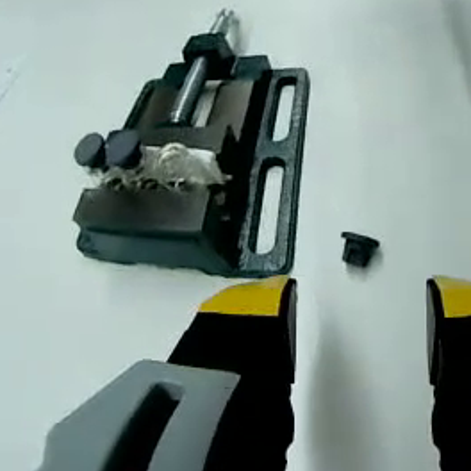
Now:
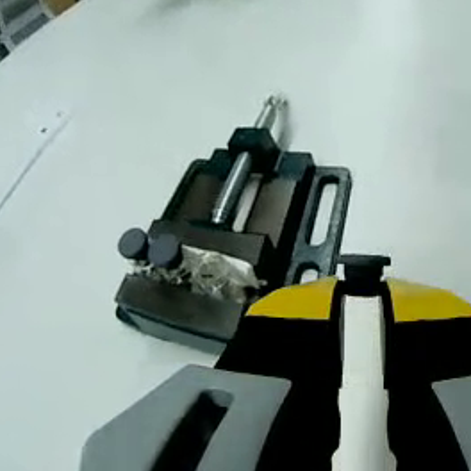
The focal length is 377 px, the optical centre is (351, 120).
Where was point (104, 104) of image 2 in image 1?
[53, 51]
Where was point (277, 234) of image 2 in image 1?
[238, 129]
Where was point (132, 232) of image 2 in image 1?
[89, 138]
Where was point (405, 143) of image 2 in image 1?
[362, 46]
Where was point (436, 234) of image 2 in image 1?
[402, 124]
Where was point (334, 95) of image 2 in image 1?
[286, 11]
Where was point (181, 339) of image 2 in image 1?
[148, 255]
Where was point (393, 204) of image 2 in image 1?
[355, 99]
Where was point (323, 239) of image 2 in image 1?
[286, 134]
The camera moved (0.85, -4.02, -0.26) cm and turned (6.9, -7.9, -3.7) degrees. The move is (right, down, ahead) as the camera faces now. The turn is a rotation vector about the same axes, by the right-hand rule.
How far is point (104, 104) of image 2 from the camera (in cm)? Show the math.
Same point in image 1: (53, 51)
Lens distortion: too large to triangulate
Depth ≈ 41.2 cm
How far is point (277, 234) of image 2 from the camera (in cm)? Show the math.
Same point in image 1: (238, 129)
Lens distortion: too large to triangulate
Depth ≈ 21.2 cm
